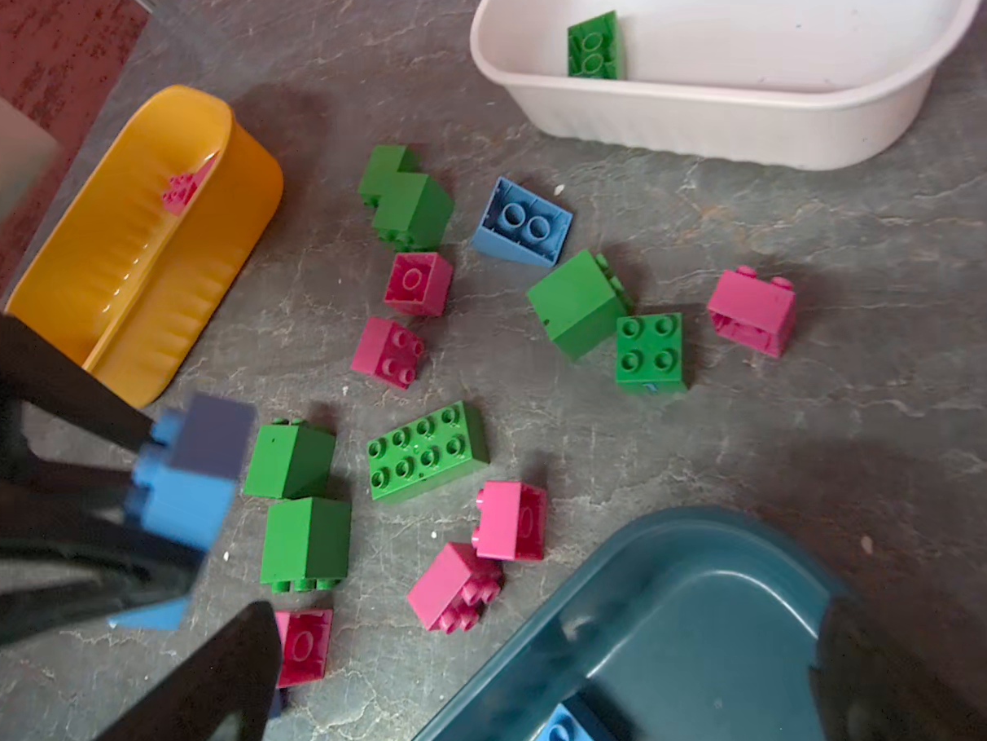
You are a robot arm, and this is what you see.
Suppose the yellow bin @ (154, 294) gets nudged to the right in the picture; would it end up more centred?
yes
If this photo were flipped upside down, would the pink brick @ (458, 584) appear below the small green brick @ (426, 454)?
no
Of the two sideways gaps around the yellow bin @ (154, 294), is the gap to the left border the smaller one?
yes
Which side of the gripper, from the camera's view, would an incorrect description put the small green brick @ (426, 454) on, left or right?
right
